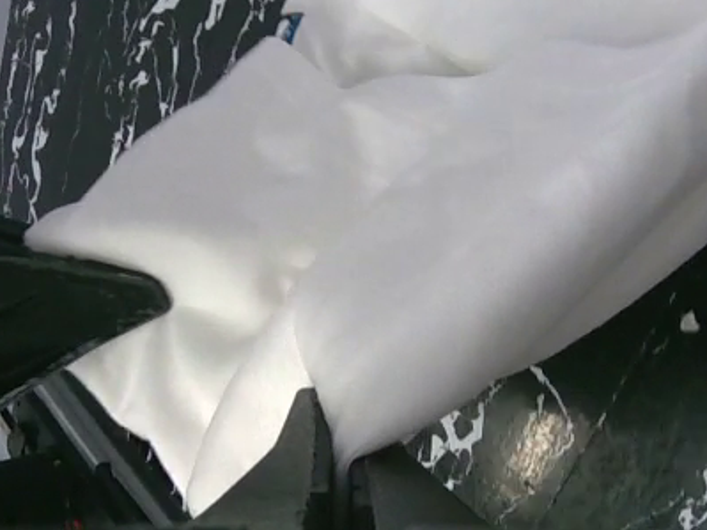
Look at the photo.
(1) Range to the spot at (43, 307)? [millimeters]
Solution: 208 millimeters.
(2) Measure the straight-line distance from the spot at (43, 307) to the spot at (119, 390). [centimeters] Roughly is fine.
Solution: 4 centimeters.
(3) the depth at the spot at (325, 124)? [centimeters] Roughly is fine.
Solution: 25 centimeters.
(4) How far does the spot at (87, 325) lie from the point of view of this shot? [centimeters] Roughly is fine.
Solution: 22 centimeters.
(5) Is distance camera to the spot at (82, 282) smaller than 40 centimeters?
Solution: Yep.
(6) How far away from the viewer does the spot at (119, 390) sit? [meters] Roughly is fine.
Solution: 0.22 meters.
